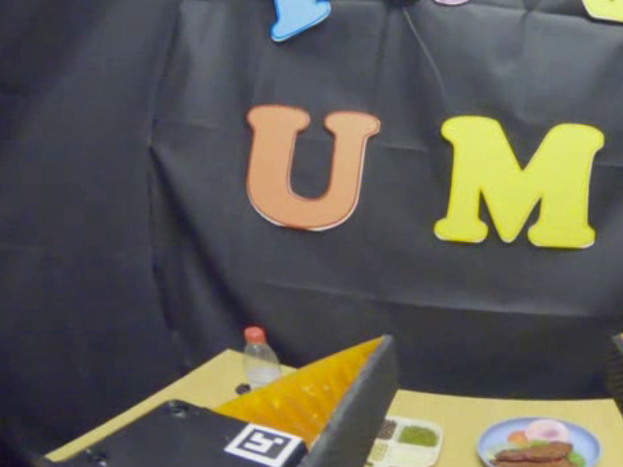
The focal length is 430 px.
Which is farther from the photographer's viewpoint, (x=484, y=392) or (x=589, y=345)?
(x=484, y=392)

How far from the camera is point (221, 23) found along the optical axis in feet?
3.241

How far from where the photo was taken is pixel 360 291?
0.960 meters

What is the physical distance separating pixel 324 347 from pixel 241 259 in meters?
0.302

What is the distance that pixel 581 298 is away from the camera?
2.560 feet

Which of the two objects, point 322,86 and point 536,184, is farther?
point 322,86

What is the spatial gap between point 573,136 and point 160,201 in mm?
1015

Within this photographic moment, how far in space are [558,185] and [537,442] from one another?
0.602 metres

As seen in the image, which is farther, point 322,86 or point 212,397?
point 322,86

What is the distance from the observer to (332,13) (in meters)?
0.895

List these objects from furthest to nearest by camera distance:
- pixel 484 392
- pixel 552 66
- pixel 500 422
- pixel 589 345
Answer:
pixel 484 392
pixel 589 345
pixel 552 66
pixel 500 422

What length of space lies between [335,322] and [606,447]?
2.125ft

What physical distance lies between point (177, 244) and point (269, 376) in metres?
0.541

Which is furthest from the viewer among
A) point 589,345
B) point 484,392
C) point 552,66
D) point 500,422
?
point 484,392

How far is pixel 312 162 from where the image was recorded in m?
0.952

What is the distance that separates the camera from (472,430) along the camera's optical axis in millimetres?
681

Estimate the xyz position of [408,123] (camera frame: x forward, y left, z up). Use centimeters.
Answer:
(86.5, -20.1, 26.7)

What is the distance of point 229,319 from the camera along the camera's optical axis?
1097 millimetres

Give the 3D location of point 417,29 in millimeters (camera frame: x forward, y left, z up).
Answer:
(823, -201, 511)

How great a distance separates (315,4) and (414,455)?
108.6cm

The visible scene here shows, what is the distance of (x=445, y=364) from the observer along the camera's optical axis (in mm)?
915

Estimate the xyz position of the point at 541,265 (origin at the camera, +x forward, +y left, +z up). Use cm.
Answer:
(80.6, -47.5, -8.9)

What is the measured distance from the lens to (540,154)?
2.528 ft
